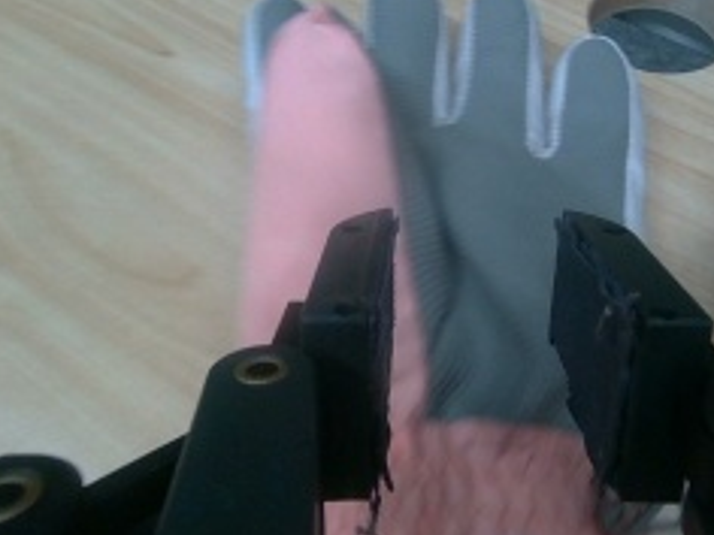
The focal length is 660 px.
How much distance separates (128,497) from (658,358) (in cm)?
5.7

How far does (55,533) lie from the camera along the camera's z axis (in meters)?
0.056

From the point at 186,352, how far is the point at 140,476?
0.120 meters

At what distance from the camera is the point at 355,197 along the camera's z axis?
13.6 cm

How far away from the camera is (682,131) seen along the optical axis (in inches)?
7.65

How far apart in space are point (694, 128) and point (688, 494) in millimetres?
156

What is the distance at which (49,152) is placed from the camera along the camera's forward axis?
228 mm

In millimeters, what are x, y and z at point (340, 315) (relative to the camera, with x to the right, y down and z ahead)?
(-2, 5, 76)

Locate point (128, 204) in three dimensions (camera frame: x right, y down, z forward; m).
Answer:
(-0.072, -0.020, 0.213)

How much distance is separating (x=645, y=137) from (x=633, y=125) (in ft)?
0.078

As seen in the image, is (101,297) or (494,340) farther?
(101,297)

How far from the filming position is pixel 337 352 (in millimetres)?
75

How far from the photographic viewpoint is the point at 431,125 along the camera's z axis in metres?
0.177

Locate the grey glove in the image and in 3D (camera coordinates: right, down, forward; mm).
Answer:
(497, 179), at (37, -23, 167)

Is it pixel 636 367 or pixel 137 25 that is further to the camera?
pixel 137 25

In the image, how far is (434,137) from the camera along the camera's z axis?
0.572 feet

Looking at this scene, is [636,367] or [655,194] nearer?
[636,367]

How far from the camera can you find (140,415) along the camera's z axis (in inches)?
7.10

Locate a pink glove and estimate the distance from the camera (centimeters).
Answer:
[301,179], 13.9 centimeters
